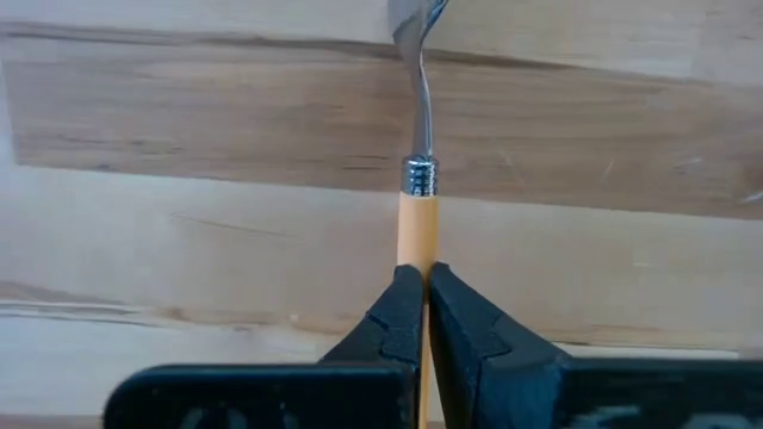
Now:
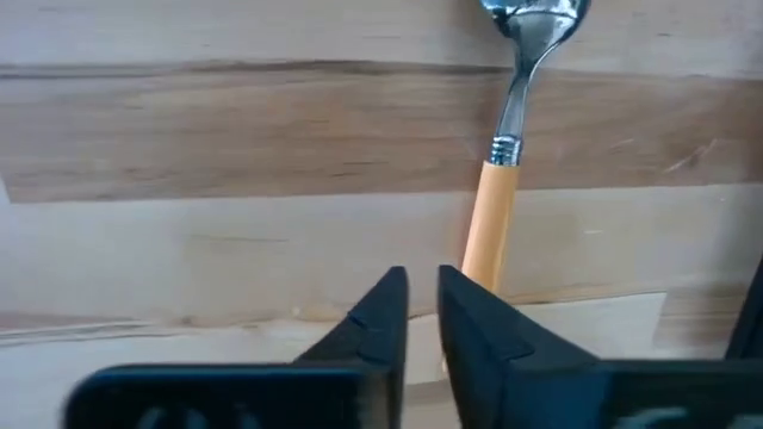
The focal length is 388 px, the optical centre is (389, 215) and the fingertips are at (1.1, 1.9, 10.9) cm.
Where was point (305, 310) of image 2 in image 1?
[304, 317]
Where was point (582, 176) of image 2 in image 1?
[635, 198]
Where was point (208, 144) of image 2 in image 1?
[217, 122]
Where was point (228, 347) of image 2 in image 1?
[219, 348]
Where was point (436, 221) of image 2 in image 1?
[457, 231]
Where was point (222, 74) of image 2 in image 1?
[240, 48]
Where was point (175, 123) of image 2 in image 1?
[186, 96]
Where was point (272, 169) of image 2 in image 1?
[281, 155]
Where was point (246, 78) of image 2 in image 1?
[264, 53]
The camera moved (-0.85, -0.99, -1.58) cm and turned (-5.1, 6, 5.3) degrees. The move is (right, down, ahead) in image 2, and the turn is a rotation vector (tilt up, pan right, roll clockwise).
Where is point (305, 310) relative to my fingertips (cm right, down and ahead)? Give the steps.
Same point in image 1: (304, 317)
Lens distortion: small
Without the rotation = (304, 317) rotated by (5.1, -6, -5.3) degrees = (271, 292)
Parallax in x = 271 − 305 = -34 px
Pixels from centre = 271 − 389 = -118 px
Depth = (focal length × move right − pixels from centre × move ahead) ÷ parallax = (388 × (-0.85) − (-118) × (-1.58)) ÷ (-34) = (-329.8 − 186.44) ÷ (-34) = -516.24 ÷ (-34) = 15.2 cm
Right of the camera = (x − centre x) × depth ÷ focal length = (305 − 389) × 15.2 ÷ 388 = -3.3 cm
Down from the camera = (y − centre y) × depth ÷ focal length = (310 − 215) × 15.2 ÷ 388 = 3.7 cm
Offset = (right, down, depth) − fingertips = (-3.3, 3.7, 15.2) − (1.1, 1.9, 10.9) = (-4.4, 1.8, 4.3) cm
Between the fingers? no
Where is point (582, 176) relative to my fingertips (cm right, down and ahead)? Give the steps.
Same point in image 1: (635, 198)
Lens distortion: small
Without the rotation = (635, 198) rotated by (5.1, -6, -5.3) degrees = (580, 145)
Parallax in y = 145 − 176 = -31 px
Pixels from centre = 145 − 215 = -70 px
Depth = (focal length × move down − pixels from centre × move ahead) ÷ parallax = (388 × (-0.99) − (-70) × (-1.58)) ÷ (-31) = (-384.12 − 110.6) ÷ (-31) = -494.72 ÷ (-31) = 16.0 cm
Right of the camera = (x − centre x) × depth ÷ focal length = (582 − 389) × 16.0 ÷ 388 = 8.0 cm
Down from the camera = (y − centre y) × depth ÷ focal length = (176 − 215) × 16.0 ÷ 388 = -1.6 cm
Offset = (right, down, depth) − fingertips = (8.0, -1.6, 16.0) − (1.1, 1.9, 10.9) = (6.9, -3.5, 5.1) cm
Between the fingers? no
